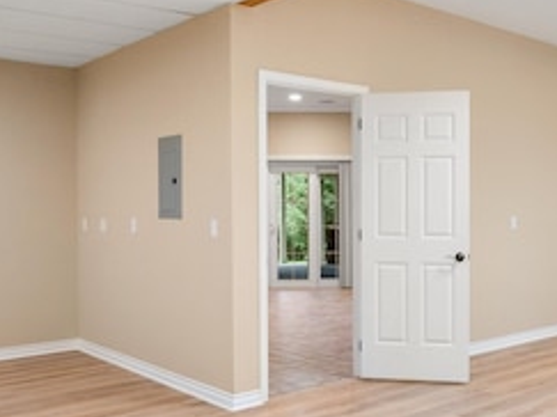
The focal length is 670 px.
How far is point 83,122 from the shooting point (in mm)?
7064

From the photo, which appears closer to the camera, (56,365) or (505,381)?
(505,381)

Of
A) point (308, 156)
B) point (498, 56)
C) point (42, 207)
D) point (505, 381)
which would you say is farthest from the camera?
point (308, 156)

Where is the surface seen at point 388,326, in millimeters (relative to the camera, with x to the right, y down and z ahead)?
(860, 911, 5083)

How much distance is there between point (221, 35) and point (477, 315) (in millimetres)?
3159

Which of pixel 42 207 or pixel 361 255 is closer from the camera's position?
pixel 361 255

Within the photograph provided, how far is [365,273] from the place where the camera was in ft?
16.8

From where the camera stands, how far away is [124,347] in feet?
20.3

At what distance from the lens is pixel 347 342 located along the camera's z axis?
6719mm

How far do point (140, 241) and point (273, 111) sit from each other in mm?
5449

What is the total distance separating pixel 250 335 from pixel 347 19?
95.4 inches

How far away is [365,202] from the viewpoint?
5.14 metres

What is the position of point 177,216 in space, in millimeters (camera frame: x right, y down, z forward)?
(-691, 63, 5362)

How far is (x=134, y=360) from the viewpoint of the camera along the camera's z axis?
6020 mm

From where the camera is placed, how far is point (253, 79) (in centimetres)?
474

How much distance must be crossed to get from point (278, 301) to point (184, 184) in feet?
16.6

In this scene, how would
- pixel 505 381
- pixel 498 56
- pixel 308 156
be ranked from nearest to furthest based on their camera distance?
pixel 505 381 → pixel 498 56 → pixel 308 156

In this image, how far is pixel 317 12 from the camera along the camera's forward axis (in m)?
4.96

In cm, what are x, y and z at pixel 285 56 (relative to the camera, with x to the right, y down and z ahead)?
(9, -107, 485)

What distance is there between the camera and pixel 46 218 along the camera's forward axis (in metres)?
7.12

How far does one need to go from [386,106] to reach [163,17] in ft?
5.54

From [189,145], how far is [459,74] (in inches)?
92.8

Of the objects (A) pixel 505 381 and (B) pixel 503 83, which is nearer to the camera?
(A) pixel 505 381
